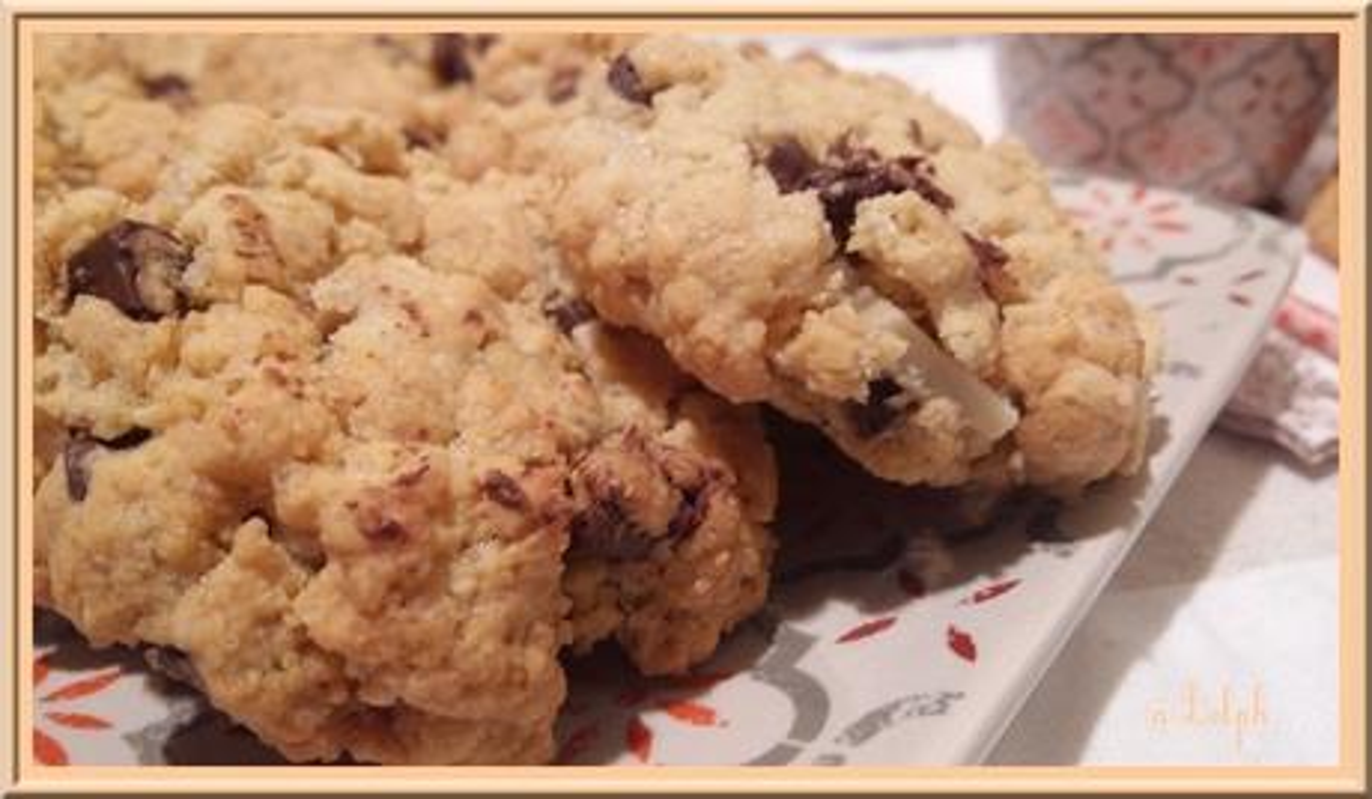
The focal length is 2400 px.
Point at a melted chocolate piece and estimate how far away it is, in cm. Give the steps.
Location: (851, 180)
Endpoints: (768, 168), (952, 201)
Span in the image = √((952 - 768)² + (201 - 168)²) = 187 px
Physical span ≈ 2.1 cm
Depth = focal length · physical span / span in the image = 2400 · 2.1 / 187 = 27.0 cm
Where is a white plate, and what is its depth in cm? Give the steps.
Location: (842, 570)
Endpoints: (46, 758), (1298, 257)
Span in the image = √((1298 - 46)² + (758 - 257)²) = 1349 px
Physical span ≈ 15.2 cm
Depth = focal length · physical span / span in the image = 2400 · 15.2 / 1349 = 27.0 cm
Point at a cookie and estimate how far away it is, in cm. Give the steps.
Location: (356, 451)
Endpoints: (40, 242), (684, 666)
Span in the image = √((684 - 40)² + (666 - 242)²) = 771 px
Physical span ≈ 8.2 cm
Depth = focal length · physical span / span in the image = 2400 · 8.2 / 771 = 25.5 cm
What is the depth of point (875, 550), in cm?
28.5
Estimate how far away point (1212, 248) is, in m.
0.34
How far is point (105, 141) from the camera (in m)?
0.29
